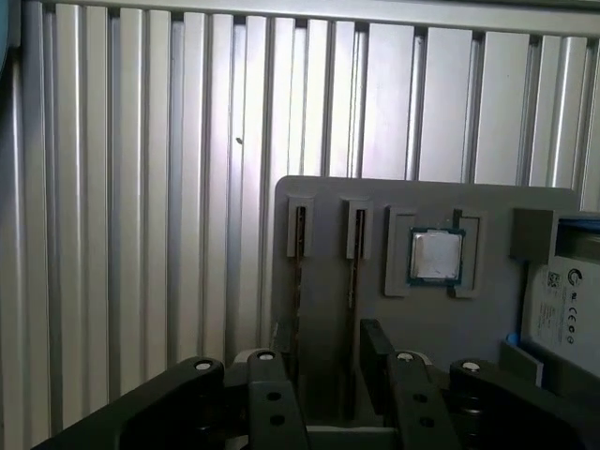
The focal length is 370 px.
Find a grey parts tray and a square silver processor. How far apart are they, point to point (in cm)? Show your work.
Grey parts tray: at (442, 321), depth ≈ 25.1 cm
Square silver processor: at (436, 247), depth ≈ 23.5 cm
Offset in the image plane ≈ 5.2 cm
Depth offset = 25.1 − 23.5 = 1.6 cm
Straight-line distance = √(offset in the image plane² + depth offset²) = √(5.2² + 1.6²) = 5.4 cm
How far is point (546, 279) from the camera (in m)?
0.228
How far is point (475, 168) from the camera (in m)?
0.250
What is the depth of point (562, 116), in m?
0.250
